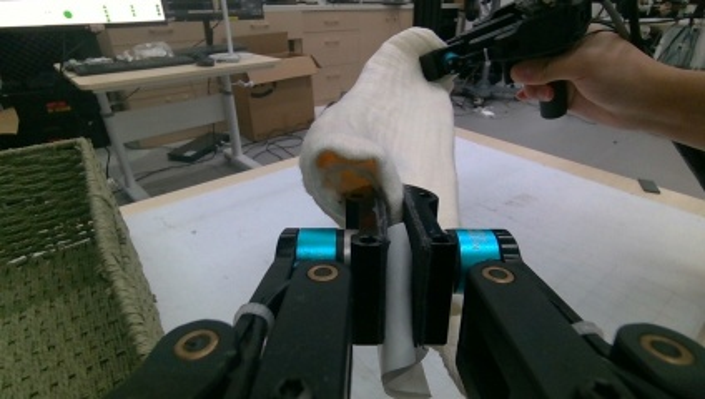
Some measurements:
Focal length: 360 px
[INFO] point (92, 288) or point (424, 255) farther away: point (92, 288)
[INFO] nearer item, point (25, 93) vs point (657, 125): point (657, 125)
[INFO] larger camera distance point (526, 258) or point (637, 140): point (637, 140)
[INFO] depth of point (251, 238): 41.5 centimeters
